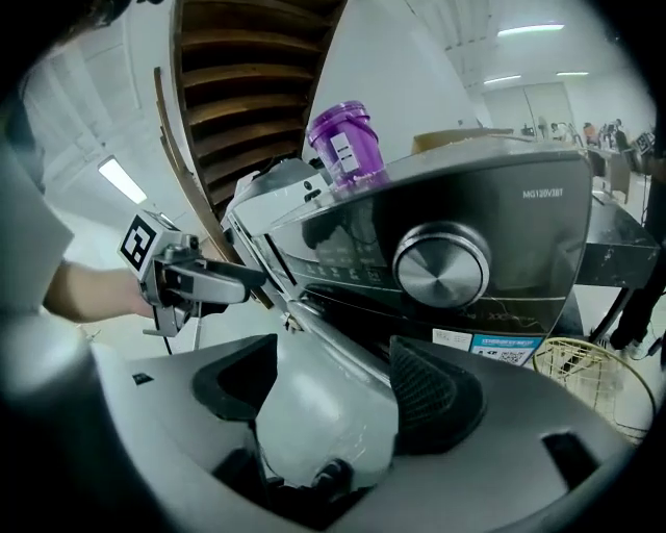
Is point (275, 124) more in the foreground than the silver dial seen at (442, 265)? Return JSON.
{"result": false}
Say the depth of point (459, 346). Answer in centimeters. A rough figure will do. Return JSON.
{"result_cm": 12}
I want to know how far point (338, 168) is from the silver dial seen at (442, 265). Answer in centimeters. A rough figure will do. Return JSON.
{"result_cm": 34}
Give me the depth of point (358, 196). Answer in centimeters. A rough figure will do. Return JSON.
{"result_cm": 11}
If you measured straight from point (275, 124) to point (459, 346) with a ruler, what would you get (centimeters)? A rough figure will do. Return JSON.
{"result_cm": 192}
Distance of point (271, 307) from the lens (centimeters)? A rough figure will do. Return JSON.
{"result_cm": 176}
I'm trying to tell which is farther from the camera, point (477, 287) or point (297, 287). Return JSON.
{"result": "point (297, 287)"}
How far off is point (358, 196) from point (477, 287) (centimeters)? A rough figure will do. Return JSON.
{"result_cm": 10}
